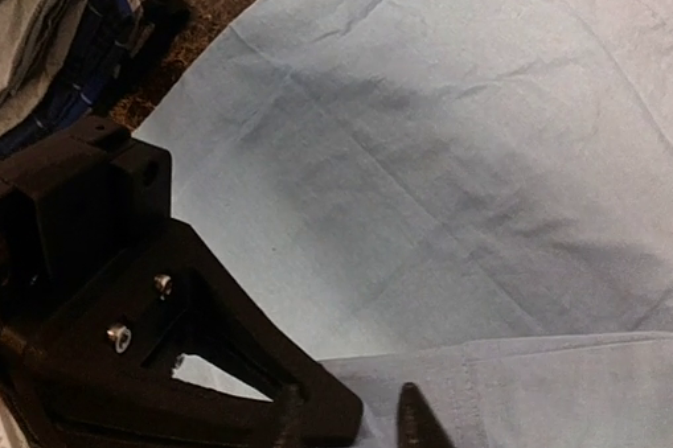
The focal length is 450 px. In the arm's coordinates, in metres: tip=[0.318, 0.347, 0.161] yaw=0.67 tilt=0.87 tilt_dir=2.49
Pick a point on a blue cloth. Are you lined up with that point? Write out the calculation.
Blue cloth: pixel (99, 46)
Going straight down, the gripper lands at: (365, 396)
Gap right in the image ≈ -0.245 m
Gap up in the image ≈ 0.236 m
Image right, in the arm's axes = (cos(yaw), sin(yaw)) = (cos(0.67), sin(0.67)) = (0.784, 0.621)
Image up, in the arm's axes = (-sin(yaw), cos(yaw)) = (-0.621, 0.784)
Move = gap right × image right + gap up × image up = -0.245 × (0.784, 0.621) + 0.236 × (-0.621, 0.784) = (-0.339, 0.033) m
New position = tip + move = (0.318, 0.347) + (-0.339, 0.033) = (-0.021, 0.380) m
Distance to move = √((-0.339)² + 0.033²) = 0.341 m
Lined up (within 0.02 m)? 0.341 ≥ 0.02, so no
